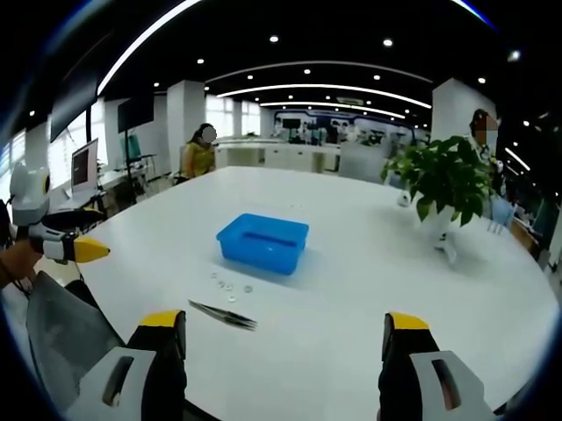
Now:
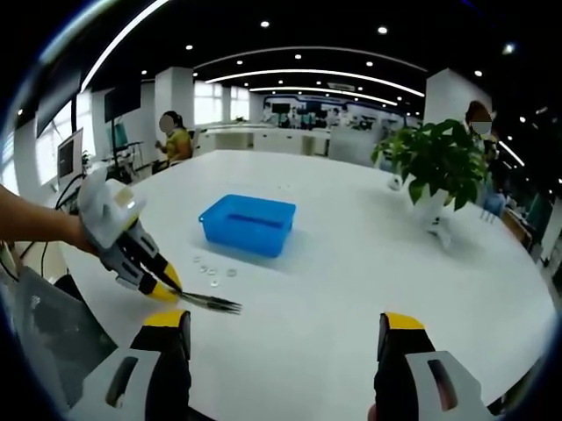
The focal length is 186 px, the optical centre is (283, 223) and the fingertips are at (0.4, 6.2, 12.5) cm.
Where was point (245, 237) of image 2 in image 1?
[261, 255]
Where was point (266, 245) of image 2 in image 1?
[280, 262]
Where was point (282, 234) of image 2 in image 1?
[295, 253]
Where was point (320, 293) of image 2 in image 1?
[331, 309]
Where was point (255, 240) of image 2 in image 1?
[269, 258]
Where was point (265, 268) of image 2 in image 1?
[280, 285]
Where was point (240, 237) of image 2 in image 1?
[256, 255]
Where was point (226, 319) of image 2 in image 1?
[241, 334]
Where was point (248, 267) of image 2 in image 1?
[263, 283]
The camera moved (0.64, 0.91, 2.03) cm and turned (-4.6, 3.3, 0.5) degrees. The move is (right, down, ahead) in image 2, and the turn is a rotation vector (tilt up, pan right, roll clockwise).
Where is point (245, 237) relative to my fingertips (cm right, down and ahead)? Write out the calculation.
Match in image 1: (261, 255)
Lens distortion: small
Corrected for the turn = (261, 255) rotated by (4.6, -3.3, -0.5) degrees = (251, 240)
Shift in x = 251 - 245 = 6 px, too small to triangulate
Estimated depth ≈ 31.8 cm
Right of the camera = (x - centre x) · depth / focal length = (245 - 283) · 31.8 / 186 = -6.5 cm
Down from the camera = (y - centre y) · depth / focal length = (237 - 223) · 31.8 / 186 = 2.4 cm
From the fingertips = (right, down, depth) - fingertips = (-6.5, 2.4, 31.8) - (0.4, 6.2, 12.5) = (-6.9, -3.8, 19.3) cm
Between the fingers? no
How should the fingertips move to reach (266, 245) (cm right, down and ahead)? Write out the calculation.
Match in image 1: (280, 262)
Lens distortion: small
Corrected for the turn = (280, 262) rotated by (4.6, -3.3, -0.5) degrees = (270, 247)
Shift in x = 270 - 266 = 4 px, too small to triangulate
Estimated depth ≈ 31.4 cm
Right of the camera = (x - centre x) · depth / focal length = (266 - 283) · 31.4 / 186 = -2.9 cm
Down from the camera = (y - centre y) · depth / focal length = (245 - 223) · 31.4 / 186 = 3.7 cm
From the fingertips = (right, down, depth) - fingertips = (-2.9, 3.7, 31.4) - (0.4, 6.2, 12.5) = (-3.3, -2.5, 18.9) cm
Between the fingers? no
